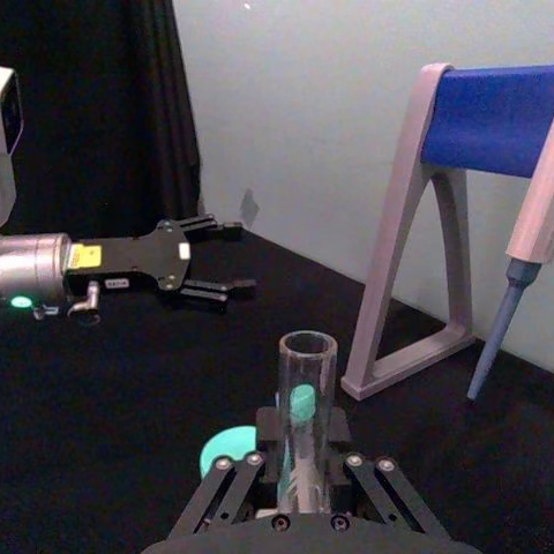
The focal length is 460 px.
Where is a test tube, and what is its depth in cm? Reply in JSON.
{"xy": [312, 478], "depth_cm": 13.8}
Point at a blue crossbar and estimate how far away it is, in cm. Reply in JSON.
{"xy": [492, 120], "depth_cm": 30.1}
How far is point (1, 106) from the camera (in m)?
0.260
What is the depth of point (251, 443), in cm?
19.6
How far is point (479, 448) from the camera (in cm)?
34.6
